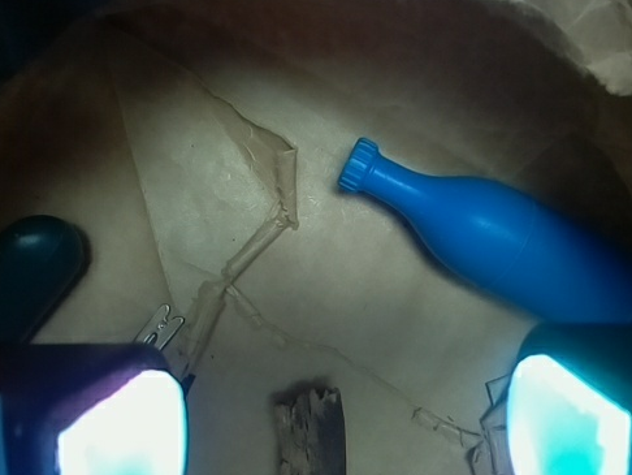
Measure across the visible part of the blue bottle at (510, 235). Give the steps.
True span ~ 3.1 cm
Edges: (485, 287), (530, 197)
Apparent span = sqrt((530 - 485)**2 + (287 - 197)**2) = 101 px
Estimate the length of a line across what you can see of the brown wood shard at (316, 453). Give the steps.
True span ~ 2.2 cm
Edges: (277, 456), (344, 451)
Apparent span = sqrt((344 - 277)**2 + (456 - 451)**2) = 67 px
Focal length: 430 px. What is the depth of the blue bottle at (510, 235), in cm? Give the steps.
Depth = focal length * true span / apparent span = 430 * 3.1 / 101 = 13.2 cm
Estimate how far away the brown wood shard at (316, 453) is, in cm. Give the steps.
Depth = focal length * true span / apparent span = 430 * 2.2 / 67 = 14.1 cm
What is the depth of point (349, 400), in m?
0.151
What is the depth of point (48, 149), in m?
0.143
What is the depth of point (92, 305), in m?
0.143
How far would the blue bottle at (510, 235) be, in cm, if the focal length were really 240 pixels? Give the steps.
Depth = focal length * true span / apparent span = 240 * 3.1 / 101 = 7.4 cm
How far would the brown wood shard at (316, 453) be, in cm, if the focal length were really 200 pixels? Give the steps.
Depth = focal length * true span / apparent span = 200 * 2.2 / 67 = 6.6 cm
